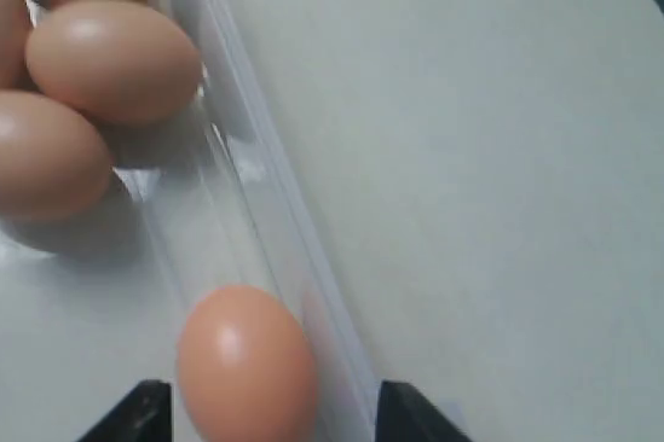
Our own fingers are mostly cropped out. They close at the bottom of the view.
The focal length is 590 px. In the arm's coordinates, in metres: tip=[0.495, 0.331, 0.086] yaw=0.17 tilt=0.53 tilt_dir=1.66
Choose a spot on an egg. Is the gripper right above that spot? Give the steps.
Egg: at (18, 156)
Where the gripper would land: (268, 408)
Error right in the image: about -0.075 m
Error up in the image: about 0.072 m
Image right, in the arm's axes = (cos(yaw), sin(yaw)) = (cos(0.17), sin(0.17)) = (0.986, 0.169)
Image up, in the arm's axes = (-sin(yaw), cos(yaw)) = (-0.169, 0.986)
Move = error right * image right + error up * image up = -0.075 * (0.986, 0.169) + 0.072 * (-0.169, 0.986) = (-0.086, 0.058) m
New position = tip + move = (0.495, 0.331) + (-0.086, 0.058) = (0.409, 0.389) m
Distance to move = sqrt((-0.086)^2 + 0.058^2) = 0.104 m
Lined up (within 0.02 m)? 0.104 >= 0.02, so no
